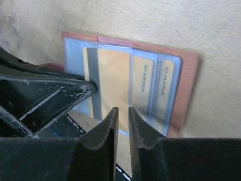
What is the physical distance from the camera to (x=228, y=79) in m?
0.112

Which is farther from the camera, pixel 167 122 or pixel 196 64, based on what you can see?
pixel 167 122

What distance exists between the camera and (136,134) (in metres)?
0.083

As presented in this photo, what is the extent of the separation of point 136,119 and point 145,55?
0.195 feet

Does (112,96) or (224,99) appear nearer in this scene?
(224,99)

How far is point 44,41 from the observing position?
9.39 inches

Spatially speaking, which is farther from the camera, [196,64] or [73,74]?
[73,74]

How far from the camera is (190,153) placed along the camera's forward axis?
0.031m

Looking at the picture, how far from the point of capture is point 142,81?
14.8 centimetres

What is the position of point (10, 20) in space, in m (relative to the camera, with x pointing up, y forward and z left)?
(0.119, 0.281, 0.186)

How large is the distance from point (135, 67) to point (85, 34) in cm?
7.5

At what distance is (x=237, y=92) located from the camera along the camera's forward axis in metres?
0.111

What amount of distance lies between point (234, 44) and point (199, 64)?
2.5cm

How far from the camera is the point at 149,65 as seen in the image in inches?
5.47

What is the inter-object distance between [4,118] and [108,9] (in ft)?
0.460

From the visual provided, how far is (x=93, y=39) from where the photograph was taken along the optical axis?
17.8 centimetres

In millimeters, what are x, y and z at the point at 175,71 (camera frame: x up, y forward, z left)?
(15, 129, -44)
